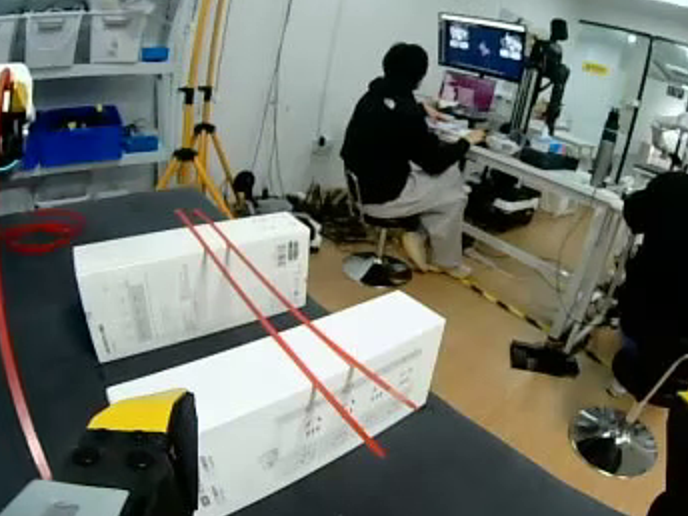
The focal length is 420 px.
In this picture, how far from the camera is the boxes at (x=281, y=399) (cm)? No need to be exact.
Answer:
around 27 centimetres
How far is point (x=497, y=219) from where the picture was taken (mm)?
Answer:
around 3095 millimetres
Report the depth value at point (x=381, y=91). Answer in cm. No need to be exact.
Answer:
around 180 centimetres
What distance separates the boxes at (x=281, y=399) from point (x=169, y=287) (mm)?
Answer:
around 216 millimetres
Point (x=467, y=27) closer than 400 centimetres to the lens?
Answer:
yep
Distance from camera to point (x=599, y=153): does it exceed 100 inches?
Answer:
nope
